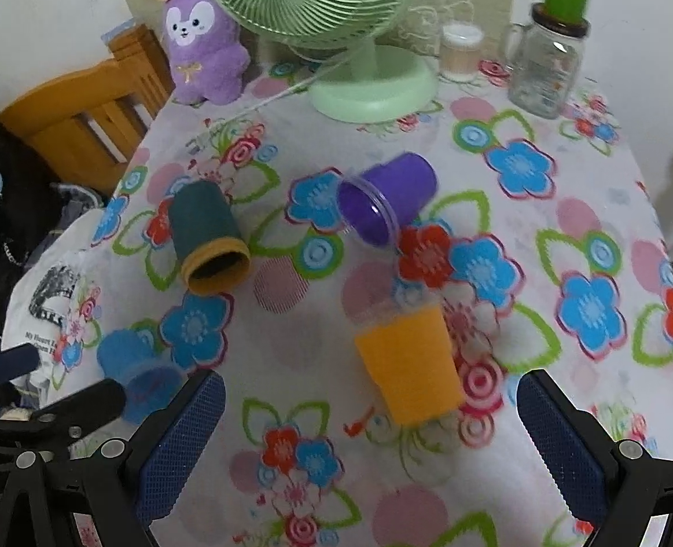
[request] Tell me the distance from the camera to the orange cup seen at x=409, y=365. Round it.
[reply] 0.22 meters.
[request] What is the distance between the camera and the spot at x=355, y=538? Round it.
[reply] 0.22 meters.
[request] Please tell me the depth of the spot at x=600, y=390 as seen from the camera. Round it.
[reply] 0.23 meters.
[request] please estimate depth for the spot at x=334, y=425
Round it.
[reply] 0.27 meters.
[request] Pick the farther one: the spot at x=574, y=472 or the spot at x=622, y=25.
[reply] The spot at x=622, y=25.
[request] Can you measure the orange cup seen at x=409, y=365 to the spot at x=622, y=25? Round it.
[reply] 0.58 meters.
[request] How long would a straight line from the spot at x=600, y=390 to the spot at x=355, y=538 be? Round it.
[reply] 0.24 meters.
